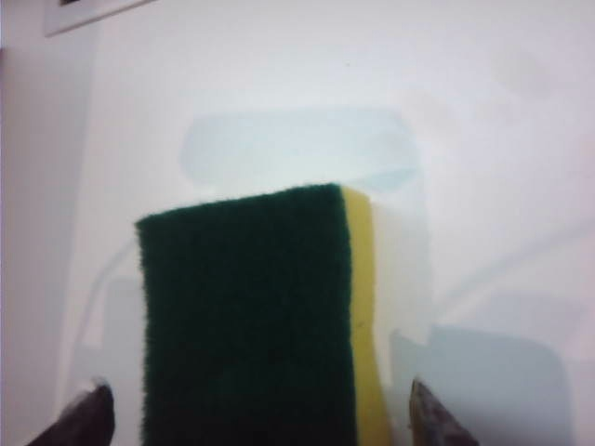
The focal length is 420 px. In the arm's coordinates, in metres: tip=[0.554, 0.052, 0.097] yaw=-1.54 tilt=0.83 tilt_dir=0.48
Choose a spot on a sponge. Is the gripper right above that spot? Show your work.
Sponge: pixel (258, 282)
Going straight down, the gripper lands at: (297, 374)
Gap right in the picture ~ -0.011 m
Gap up in the picture ~ 0.024 m
Picture right, in the arm's axes = (cos(yaw), sin(yaw)) = (cos(-1.54), sin(-1.54)) = (0.031, -1.000)
Picture up, in the arm's axes = (-sin(yaw), cos(yaw)) = (1.000, 0.031)
Move = gap right * picture right + gap up * picture up = -0.011 * (0.031, -1.000) + 0.024 * (1.000, 0.031) = (0.024, 0.012) m
New position = tip + move = (0.554, 0.052) + (0.024, 0.012) = (0.578, 0.064) m
Distance to move = sqrt(0.024**2 + 0.012**2) = 0.027 m
Lined up (within 0.02 m)? 0.027 >= 0.02, so no
